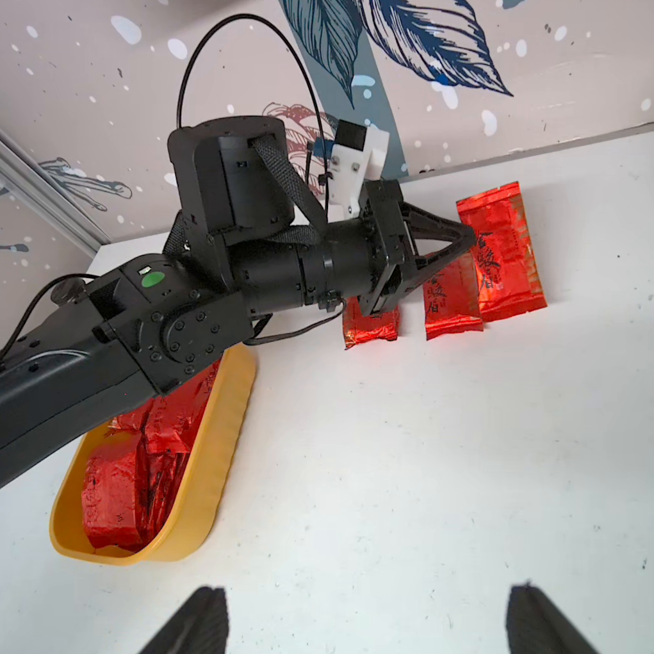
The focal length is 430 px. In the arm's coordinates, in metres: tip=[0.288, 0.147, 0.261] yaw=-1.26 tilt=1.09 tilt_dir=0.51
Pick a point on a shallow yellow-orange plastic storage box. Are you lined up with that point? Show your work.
Shallow yellow-orange plastic storage box: pixel (188, 527)
Going straight down, the gripper lands at: (497, 652)
Error right in the image ≈ -0.250 m
Error up in the image ≈ 0.089 m
Image right, in the arm's axes = (cos(yaw), sin(yaw)) = (cos(-1.26), sin(-1.26)) = (0.306, -0.952)
Image up, in the arm's axes = (-sin(yaw), cos(yaw)) = (0.952, 0.306)
Move = error right × image right + error up × image up = -0.250 × (0.306, -0.952) + 0.089 × (0.952, 0.306) = (0.008, 0.265) m
New position = tip + move = (0.288, 0.147) + (0.008, 0.265) = (0.296, 0.412) m
Distance to move = √(0.008² + 0.265²) = 0.265 m
Lined up (within 0.02 m)? 0.265 ≥ 0.02, so no
